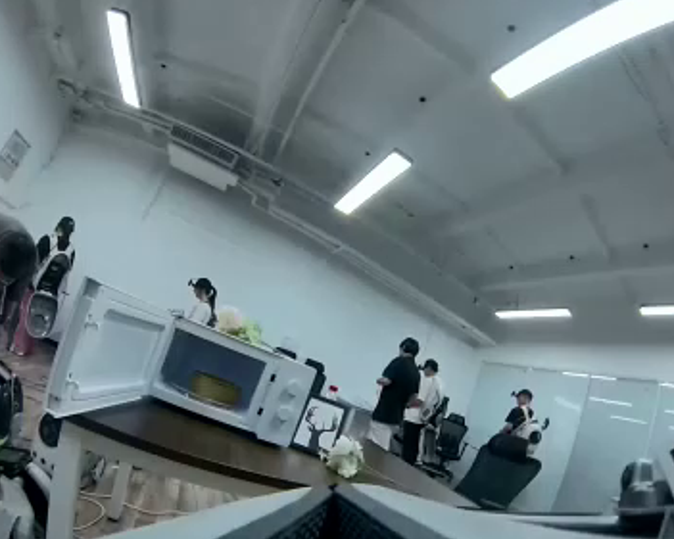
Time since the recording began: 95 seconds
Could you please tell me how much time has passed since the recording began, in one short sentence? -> 95 seconds have passed since the recording began.
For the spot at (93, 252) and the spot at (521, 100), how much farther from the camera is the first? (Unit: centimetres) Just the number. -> 96
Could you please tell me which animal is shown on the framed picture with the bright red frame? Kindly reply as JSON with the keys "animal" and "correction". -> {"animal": "deer", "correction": "The frame is black, not bright red."}
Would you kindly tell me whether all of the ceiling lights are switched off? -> No, they are lit.
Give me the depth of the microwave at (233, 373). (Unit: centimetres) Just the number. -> 98
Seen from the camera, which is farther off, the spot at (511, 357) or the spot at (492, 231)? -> spot at (511, 357)
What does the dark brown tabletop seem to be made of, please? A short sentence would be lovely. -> The tabletop appears to be made of wood or a wood-like material.
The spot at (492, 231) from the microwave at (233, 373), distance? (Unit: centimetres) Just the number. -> 431
